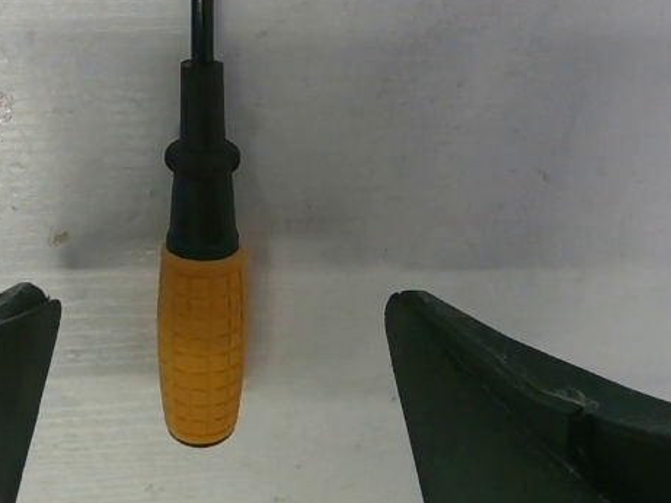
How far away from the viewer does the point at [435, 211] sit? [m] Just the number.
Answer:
0.160
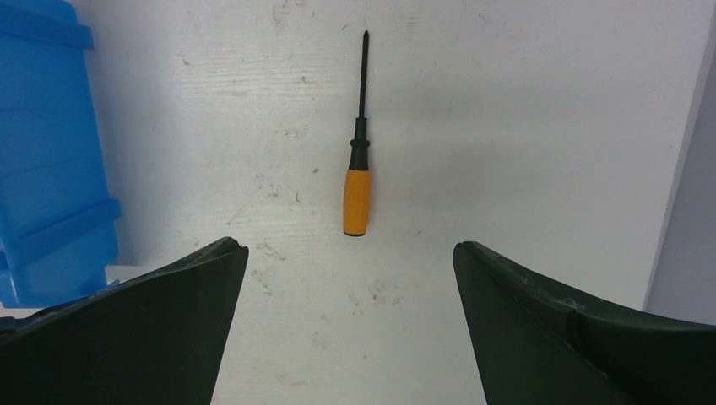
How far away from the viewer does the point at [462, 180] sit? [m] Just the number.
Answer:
0.315
